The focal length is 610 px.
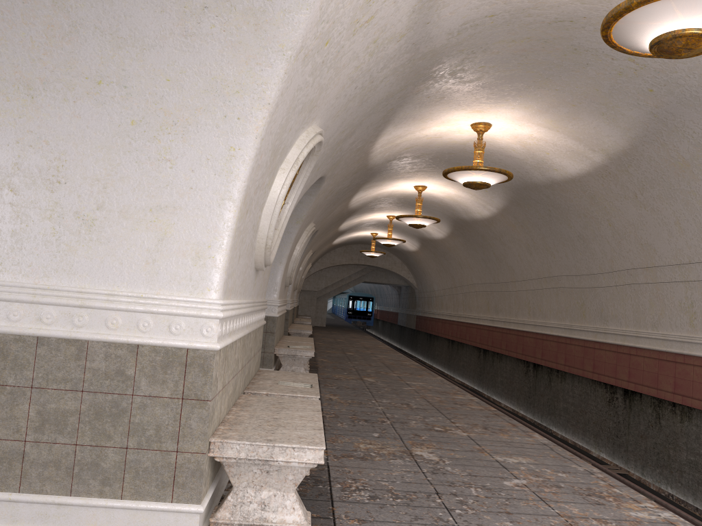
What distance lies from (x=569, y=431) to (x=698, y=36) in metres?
9.47

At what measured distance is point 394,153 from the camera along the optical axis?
9.86 meters

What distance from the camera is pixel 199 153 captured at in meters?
3.10

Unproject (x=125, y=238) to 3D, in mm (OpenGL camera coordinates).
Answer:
(-1164, 129, -3132)

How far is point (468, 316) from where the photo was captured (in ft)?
63.6

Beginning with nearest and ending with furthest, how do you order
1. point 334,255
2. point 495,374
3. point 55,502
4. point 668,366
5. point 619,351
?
point 55,502 → point 668,366 → point 619,351 → point 495,374 → point 334,255

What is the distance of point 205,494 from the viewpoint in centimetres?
321

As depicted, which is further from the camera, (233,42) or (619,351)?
(619,351)

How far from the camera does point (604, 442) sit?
34.1ft

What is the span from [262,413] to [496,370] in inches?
529

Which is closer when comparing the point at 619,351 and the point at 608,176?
the point at 608,176

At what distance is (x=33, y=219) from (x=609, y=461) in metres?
9.73

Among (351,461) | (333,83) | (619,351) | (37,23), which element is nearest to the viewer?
(37,23)

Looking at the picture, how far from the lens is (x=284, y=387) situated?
17.1ft

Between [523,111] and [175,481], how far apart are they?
6674mm

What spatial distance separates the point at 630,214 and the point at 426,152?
11.1 ft

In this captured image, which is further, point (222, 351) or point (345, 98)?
point (345, 98)

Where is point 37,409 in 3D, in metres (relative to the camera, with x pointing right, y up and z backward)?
(-1.57, -0.74, -3.05)

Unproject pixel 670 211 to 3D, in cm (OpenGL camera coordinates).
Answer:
(419, 68, -797)

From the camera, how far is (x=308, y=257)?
16.4 meters

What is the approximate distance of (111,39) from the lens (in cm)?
284

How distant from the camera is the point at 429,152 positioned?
34.2 ft

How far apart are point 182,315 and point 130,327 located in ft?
0.89
